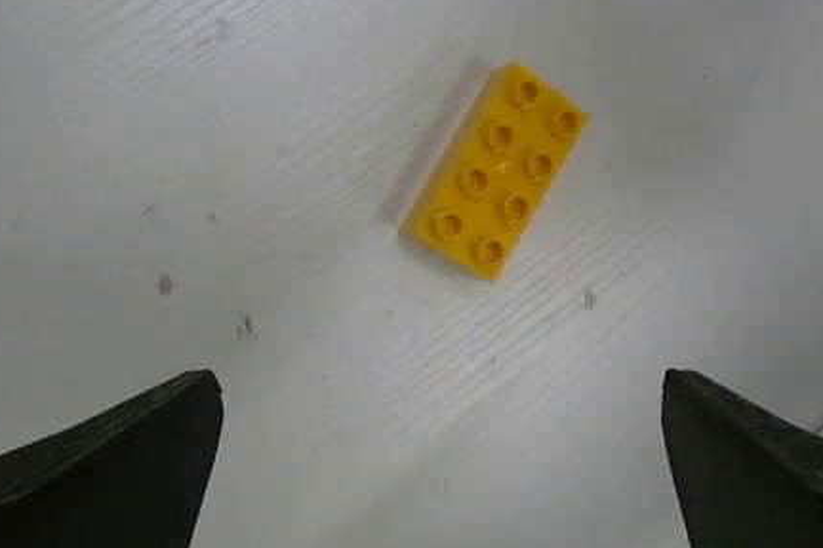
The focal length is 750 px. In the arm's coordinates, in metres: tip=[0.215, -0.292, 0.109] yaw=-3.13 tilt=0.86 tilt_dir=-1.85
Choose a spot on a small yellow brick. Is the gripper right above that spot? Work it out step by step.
Small yellow brick: at (479, 204)
Spot straight below the gripper: (351, 332)
Offset right in the image: about 0.037 m
Offset up in the image: about 0.041 m
Image right, in the arm's axes = (cos(yaw), sin(yaw)) = (cos(-3.13), sin(-3.13)) = (-1.000, -0.012)
Image up, in the arm's axes = (-sin(yaw), cos(yaw)) = (0.012, -1.000)
Move = offset right * image right + offset up * image up = 0.037 * (-1.000, -0.012) + 0.041 * (0.012, -1.000) = (-0.037, -0.041) m
New position = tip + move = (0.215, -0.292) + (-0.037, -0.041) = (0.178, -0.333) m
Length of the move = sqrt((-0.037)^2 + (-0.041)^2) = 0.055 m
Lined up (within 0.02 m)? 0.055 >= 0.02, so no
